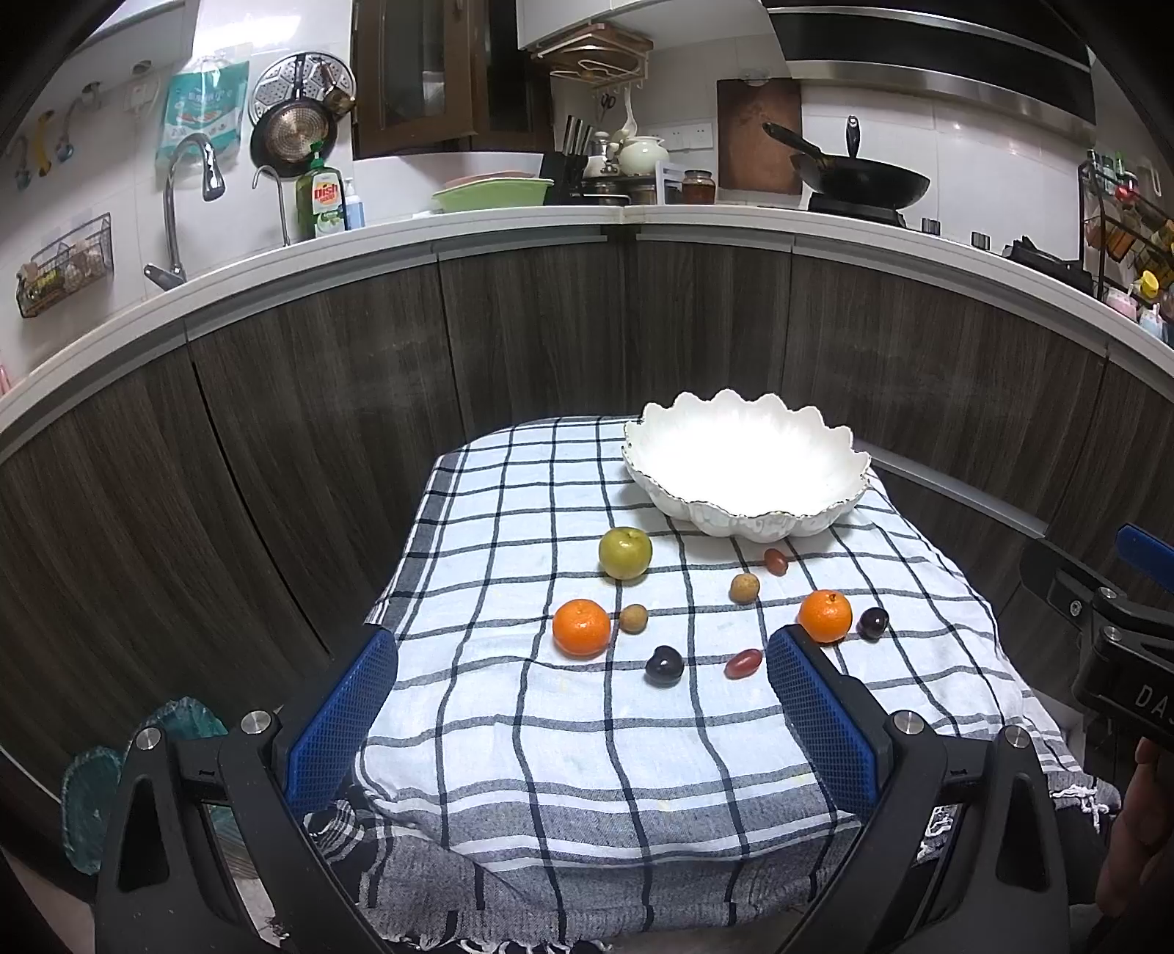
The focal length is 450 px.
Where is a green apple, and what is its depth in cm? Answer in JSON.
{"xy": [625, 548], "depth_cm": 38.2}
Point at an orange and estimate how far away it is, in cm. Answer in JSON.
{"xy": [580, 627], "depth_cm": 32.1}
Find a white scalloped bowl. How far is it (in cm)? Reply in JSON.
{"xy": [760, 472], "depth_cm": 52.9}
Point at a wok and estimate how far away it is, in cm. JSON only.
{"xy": [841, 177], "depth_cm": 60.4}
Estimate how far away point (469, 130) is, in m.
0.843
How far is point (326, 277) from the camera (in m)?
0.495
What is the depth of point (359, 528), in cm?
68.6
